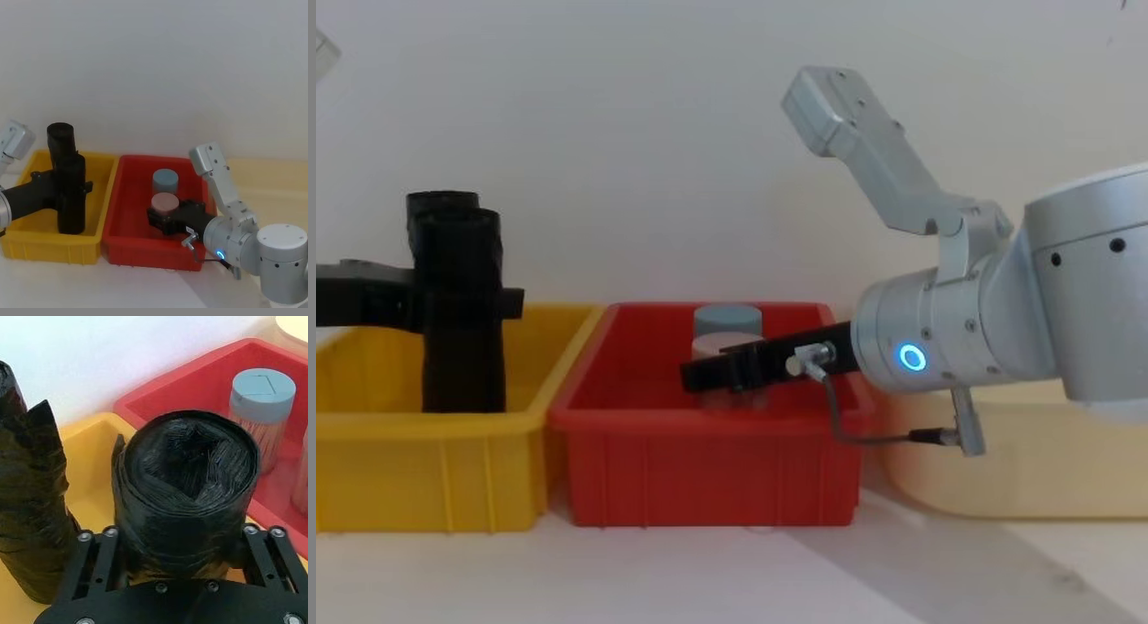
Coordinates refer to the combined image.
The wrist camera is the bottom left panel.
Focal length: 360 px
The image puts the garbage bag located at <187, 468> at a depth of 12 cm.
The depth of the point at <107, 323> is 27 cm.
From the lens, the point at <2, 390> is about 14 cm away.
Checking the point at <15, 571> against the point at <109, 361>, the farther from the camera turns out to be the point at <109, 361>.
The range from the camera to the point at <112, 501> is 30 cm.
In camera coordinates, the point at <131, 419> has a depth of 29 cm.
